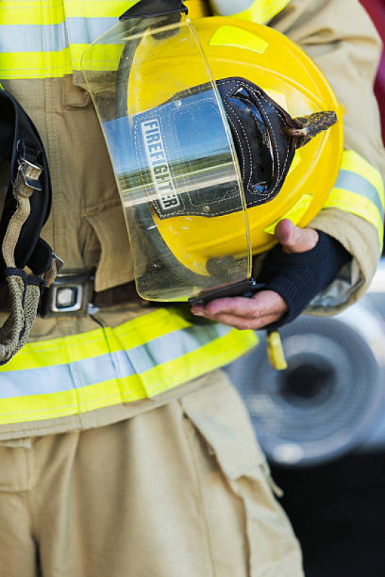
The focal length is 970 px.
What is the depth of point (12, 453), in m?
1.054
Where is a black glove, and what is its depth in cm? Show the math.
Position in the image: (302, 274)
Edge pixels: (264, 327), (339, 243)
Size in the image = sqrt((339 - 264)^2 + (327 - 243)^2) = 113 px
Real size: about 12.9 cm
Distance from the camera = focal length * real size / size in the image = 970 * 12.9 / 113 = 110.7 cm
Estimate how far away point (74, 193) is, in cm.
103.8
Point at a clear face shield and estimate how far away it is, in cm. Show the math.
Position in the image: (171, 158)
Edge pixels: (136, 17), (201, 294)
Size in the image = sqrt((201 - 136)^2 + (294 - 17)^2) = 285 px
Real size: about 28.8 cm
Distance from the camera = focal length * real size / size in the image = 970 * 28.8 / 285 = 98.0 cm
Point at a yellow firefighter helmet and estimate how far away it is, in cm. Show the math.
Position in the image: (214, 144)
Edge pixels: (209, 289), (216, 18)
Size in the image = sqrt((216 - 209)^2 + (289 - 18)^2) = 271 px
Real size: about 27.9 cm
Distance from the camera = focal length * real size / size in the image = 970 * 27.9 / 271 = 99.9 cm
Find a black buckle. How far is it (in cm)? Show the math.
Position in the image: (68, 295)
Edge pixels: (39, 315), (94, 277)
Size in the image = sqrt((94 - 39)^2 + (315 - 277)^2) = 67 px
Real size: about 7.3 cm
Distance from the camera = focal length * real size / size in the image = 970 * 7.3 / 67 = 105.7 cm
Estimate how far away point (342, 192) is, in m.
1.141
